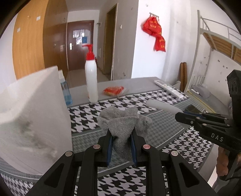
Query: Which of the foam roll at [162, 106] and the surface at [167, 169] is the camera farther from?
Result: foam roll at [162, 106]
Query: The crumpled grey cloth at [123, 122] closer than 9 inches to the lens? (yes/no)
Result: yes
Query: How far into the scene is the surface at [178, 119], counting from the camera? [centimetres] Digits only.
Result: 14.7
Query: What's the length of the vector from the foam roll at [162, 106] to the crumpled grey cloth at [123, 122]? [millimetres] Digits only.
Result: 99
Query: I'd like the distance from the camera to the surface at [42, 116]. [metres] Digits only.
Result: 0.079
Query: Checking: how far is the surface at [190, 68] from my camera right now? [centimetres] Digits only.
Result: 177.1
